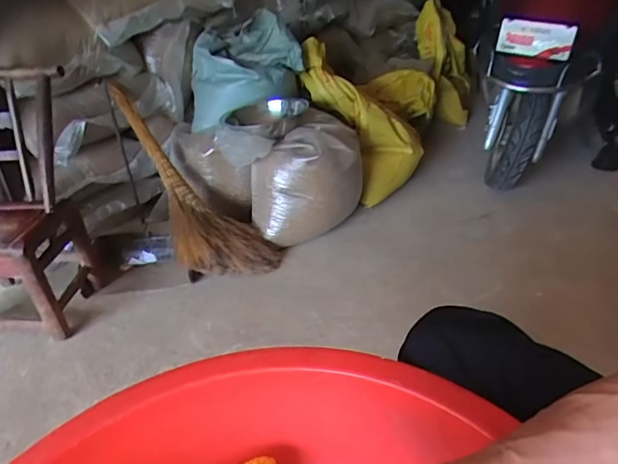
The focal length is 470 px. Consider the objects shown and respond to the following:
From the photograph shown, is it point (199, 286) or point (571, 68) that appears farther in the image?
point (571, 68)

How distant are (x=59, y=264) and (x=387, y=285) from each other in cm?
102.7

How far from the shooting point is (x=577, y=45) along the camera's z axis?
1.553 m

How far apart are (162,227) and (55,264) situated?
1.129ft

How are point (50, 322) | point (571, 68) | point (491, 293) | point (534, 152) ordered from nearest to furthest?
point (50, 322), point (491, 293), point (571, 68), point (534, 152)

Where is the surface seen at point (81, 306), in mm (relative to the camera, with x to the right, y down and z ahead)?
(-644, 212, 1344)

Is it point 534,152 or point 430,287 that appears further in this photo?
point 534,152

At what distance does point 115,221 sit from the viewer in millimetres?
1714

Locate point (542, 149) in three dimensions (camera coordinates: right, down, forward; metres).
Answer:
(0.884, -0.312, 1.793)

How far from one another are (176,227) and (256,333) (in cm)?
45.2

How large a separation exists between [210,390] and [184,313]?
86.5 cm

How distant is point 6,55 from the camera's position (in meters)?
1.322

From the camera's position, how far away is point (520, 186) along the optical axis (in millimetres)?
1820

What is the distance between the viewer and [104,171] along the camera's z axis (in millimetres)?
1570

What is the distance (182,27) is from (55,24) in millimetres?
360

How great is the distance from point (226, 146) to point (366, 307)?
618 mm

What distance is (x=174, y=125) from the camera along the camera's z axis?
5.545 feet

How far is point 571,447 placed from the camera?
0.304m

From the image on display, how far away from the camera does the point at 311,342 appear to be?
1.212 meters

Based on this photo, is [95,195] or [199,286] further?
[95,195]

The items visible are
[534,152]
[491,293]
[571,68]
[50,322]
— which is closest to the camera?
[50,322]

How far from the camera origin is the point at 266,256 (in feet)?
4.759

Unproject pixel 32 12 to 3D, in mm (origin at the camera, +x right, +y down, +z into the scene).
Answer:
(-786, -626, 1349)
